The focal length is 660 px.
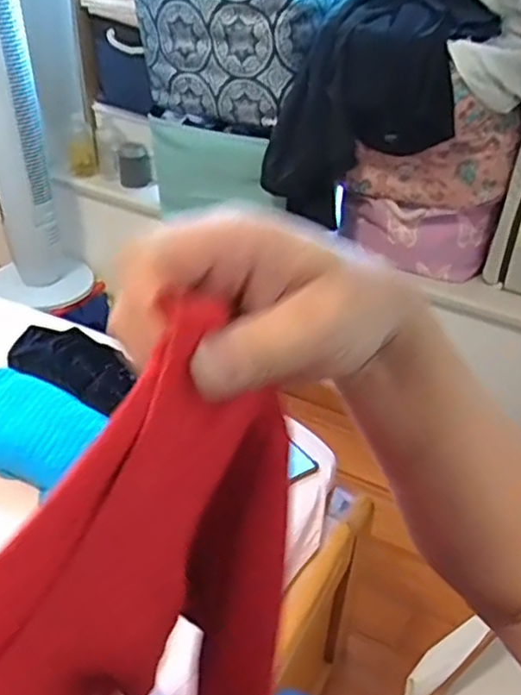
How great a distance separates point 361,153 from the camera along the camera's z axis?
144.6 centimetres

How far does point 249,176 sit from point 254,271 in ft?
4.301

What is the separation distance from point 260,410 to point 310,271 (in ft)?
0.220

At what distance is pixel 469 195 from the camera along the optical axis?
4.713 feet

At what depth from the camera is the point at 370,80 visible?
1309 mm

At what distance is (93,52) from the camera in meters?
1.800

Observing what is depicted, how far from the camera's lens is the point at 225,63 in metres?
1.447

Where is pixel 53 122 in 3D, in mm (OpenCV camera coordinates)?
(-561, -608, 1916)

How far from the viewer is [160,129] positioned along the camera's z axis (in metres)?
1.576

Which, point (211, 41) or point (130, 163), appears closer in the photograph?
point (211, 41)

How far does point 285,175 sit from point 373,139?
9.30 inches

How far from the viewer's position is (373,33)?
1311mm

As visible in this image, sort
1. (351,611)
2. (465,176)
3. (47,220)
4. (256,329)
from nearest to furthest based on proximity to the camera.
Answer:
(256,329)
(351,611)
(465,176)
(47,220)

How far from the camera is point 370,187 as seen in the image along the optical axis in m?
1.502

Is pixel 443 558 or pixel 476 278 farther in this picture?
pixel 476 278

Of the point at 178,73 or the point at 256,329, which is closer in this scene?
the point at 256,329

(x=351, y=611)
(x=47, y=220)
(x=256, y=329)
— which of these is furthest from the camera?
(x=47, y=220)

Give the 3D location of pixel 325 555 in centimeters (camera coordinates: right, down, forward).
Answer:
(9.7, 30.8, 94.8)

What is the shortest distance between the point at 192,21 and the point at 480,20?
57.6cm

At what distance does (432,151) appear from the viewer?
1.353 m

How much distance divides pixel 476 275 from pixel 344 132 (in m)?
0.451

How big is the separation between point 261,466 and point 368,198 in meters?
1.302

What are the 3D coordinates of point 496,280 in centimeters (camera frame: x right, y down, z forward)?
(54.4, -15.1, 151.2)
